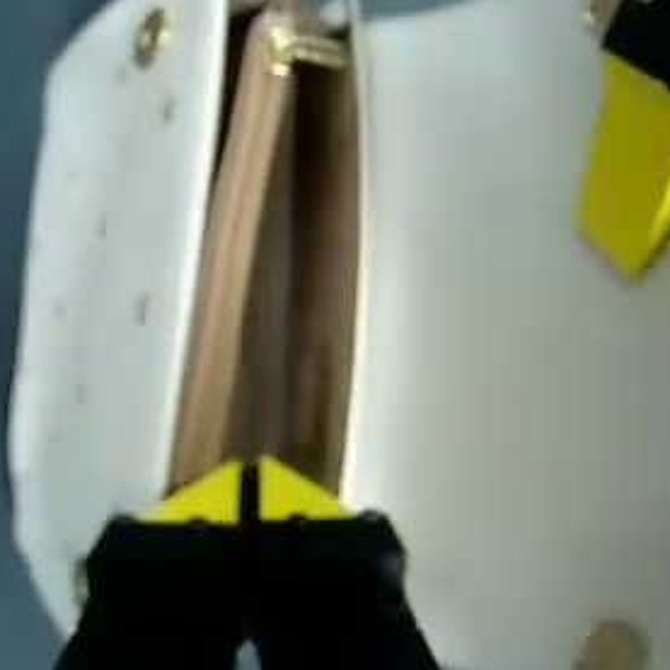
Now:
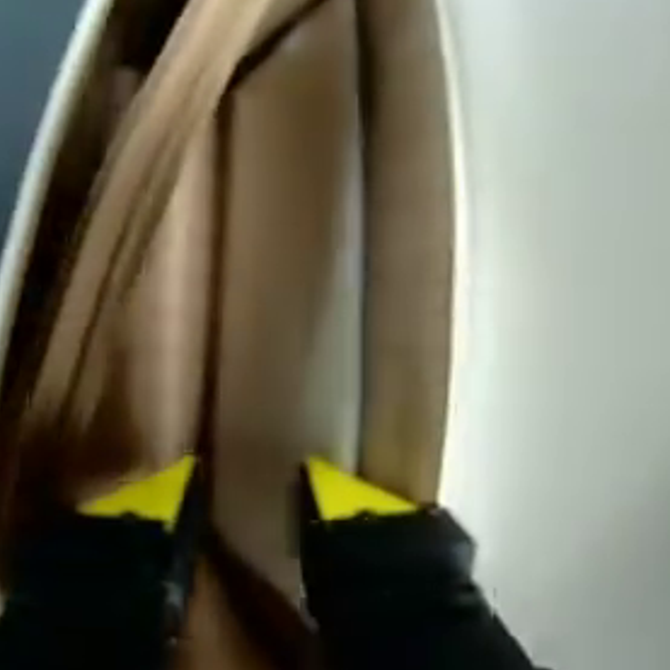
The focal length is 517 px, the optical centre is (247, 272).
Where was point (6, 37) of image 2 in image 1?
out of view
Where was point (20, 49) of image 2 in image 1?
out of view
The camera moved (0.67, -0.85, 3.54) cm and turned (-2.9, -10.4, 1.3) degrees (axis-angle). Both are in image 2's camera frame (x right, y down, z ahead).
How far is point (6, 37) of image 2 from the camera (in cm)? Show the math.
Same point in image 1: out of view, so can't triangulate
Depth by eye ≈ 16.7 cm
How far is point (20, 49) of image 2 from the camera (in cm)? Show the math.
Same point in image 1: out of view, so can't triangulate
Depth by eye ≈ 16.9 cm
